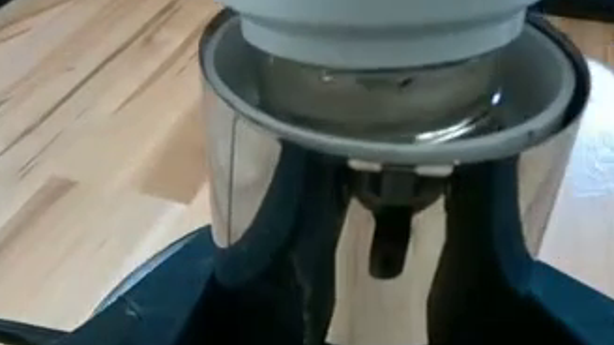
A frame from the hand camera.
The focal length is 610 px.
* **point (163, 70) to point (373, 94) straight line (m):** 0.43
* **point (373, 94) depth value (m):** 0.07
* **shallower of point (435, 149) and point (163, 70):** point (435, 149)
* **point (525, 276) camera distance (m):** 0.08
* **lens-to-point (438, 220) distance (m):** 0.07
